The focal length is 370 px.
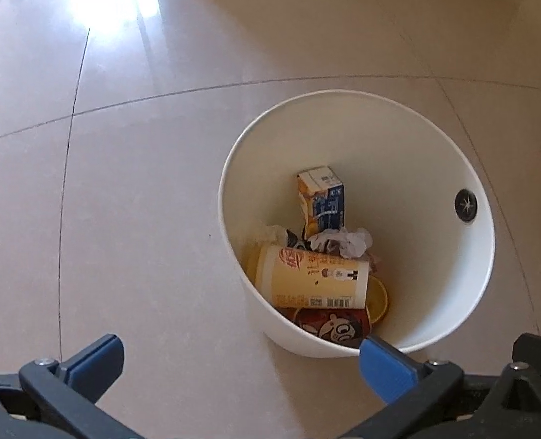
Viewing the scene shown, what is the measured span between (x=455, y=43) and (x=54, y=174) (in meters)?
1.079

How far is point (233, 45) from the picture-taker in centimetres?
82.0

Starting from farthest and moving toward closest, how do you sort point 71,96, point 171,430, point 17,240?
1. point 71,96
2. point 17,240
3. point 171,430

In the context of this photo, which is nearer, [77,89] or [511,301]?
[511,301]

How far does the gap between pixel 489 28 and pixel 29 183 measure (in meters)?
1.381

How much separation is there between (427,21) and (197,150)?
2.626 feet

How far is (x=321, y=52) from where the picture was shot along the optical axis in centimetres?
82.6

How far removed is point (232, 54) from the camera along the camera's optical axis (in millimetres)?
806

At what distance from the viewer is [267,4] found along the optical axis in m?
0.899

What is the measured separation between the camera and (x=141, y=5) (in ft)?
2.918

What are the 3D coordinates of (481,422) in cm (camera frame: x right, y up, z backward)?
(4.6, -4.2, -6.2)

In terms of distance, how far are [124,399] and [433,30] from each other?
3.845 ft

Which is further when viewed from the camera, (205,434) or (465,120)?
(465,120)

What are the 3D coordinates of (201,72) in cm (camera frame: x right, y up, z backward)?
(-14.7, 32.9, -77.8)

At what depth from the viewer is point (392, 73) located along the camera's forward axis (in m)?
0.817

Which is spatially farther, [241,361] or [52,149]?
[52,149]

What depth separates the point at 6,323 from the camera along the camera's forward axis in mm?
541

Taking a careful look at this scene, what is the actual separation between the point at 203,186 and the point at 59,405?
0.609 m

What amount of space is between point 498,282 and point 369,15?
0.761 m

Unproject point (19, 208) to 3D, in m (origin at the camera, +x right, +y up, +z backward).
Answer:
(-0.500, 0.034, -0.630)

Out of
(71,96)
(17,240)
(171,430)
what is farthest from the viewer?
(71,96)

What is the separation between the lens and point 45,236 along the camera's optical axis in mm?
611

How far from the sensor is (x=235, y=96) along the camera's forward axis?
753mm
